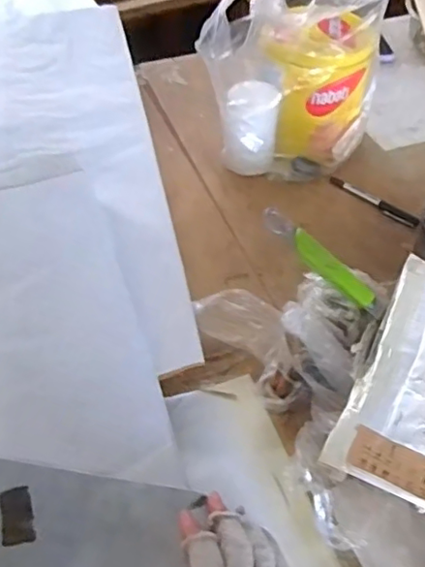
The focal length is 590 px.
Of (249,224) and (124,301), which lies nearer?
(124,301)

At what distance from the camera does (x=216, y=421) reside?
56.7 cm

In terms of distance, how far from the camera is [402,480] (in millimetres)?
447

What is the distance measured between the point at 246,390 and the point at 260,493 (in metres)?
0.109

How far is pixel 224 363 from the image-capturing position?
0.613 meters

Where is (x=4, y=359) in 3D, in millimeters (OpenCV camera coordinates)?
(-194, 70, 543)

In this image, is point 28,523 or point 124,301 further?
point 124,301

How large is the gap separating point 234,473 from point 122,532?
0.367 feet

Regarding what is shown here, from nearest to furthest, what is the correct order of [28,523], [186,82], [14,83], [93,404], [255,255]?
1. [28,523]
2. [93,404]
3. [255,255]
4. [14,83]
5. [186,82]

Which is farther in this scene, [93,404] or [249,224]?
[249,224]

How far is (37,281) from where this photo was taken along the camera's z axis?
591mm

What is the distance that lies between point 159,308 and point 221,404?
0.115 m

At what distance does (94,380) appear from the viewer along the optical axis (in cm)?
54.5

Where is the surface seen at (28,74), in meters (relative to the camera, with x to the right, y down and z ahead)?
(-0.262, -0.297, 0.843)

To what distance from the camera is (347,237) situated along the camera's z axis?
2.381 ft

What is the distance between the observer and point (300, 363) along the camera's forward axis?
21.14 inches

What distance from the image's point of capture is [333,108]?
0.768 metres

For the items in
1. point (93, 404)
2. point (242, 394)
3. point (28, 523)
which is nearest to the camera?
point (28, 523)

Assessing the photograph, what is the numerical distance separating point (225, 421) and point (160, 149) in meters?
0.429

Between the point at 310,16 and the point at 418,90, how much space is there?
11.32 inches

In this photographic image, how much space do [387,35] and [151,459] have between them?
854 millimetres

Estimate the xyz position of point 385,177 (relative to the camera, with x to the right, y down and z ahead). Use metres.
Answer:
(0.235, -0.143, 0.805)

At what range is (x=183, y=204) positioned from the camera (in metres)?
0.776
